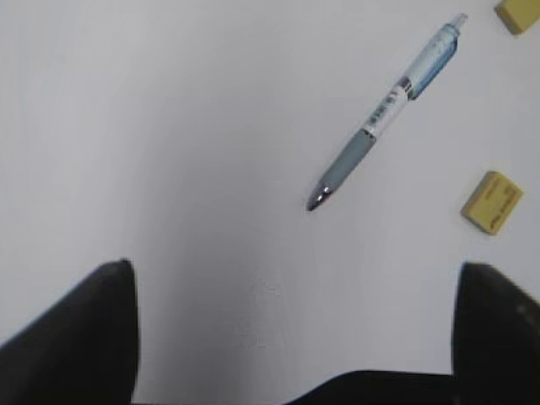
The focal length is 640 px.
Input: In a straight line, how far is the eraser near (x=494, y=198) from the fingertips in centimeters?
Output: 28.7 cm
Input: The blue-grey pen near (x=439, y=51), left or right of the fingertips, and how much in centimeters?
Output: right 8.8 cm
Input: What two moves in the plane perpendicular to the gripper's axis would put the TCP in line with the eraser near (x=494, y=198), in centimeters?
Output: right 12.2 cm, down 9.7 cm
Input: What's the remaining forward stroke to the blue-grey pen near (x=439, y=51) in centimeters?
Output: 26.8 cm
